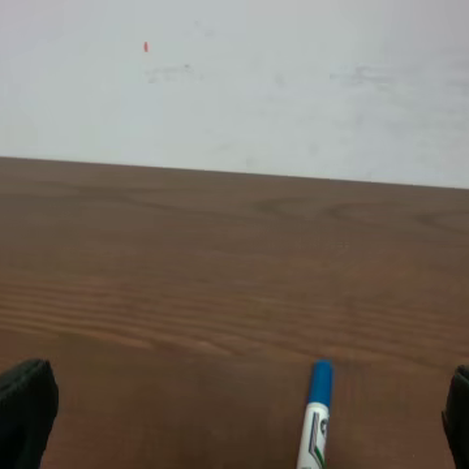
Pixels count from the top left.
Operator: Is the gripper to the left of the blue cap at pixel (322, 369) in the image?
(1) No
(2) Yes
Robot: (2)
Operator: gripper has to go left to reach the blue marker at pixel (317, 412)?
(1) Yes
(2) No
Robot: (2)
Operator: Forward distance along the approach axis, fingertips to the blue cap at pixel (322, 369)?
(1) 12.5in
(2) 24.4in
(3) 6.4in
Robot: (3)
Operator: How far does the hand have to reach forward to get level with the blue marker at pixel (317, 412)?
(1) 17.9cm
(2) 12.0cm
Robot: (2)
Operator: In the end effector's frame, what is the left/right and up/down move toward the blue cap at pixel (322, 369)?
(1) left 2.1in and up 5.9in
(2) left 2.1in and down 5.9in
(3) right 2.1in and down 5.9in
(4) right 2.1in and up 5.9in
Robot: (3)
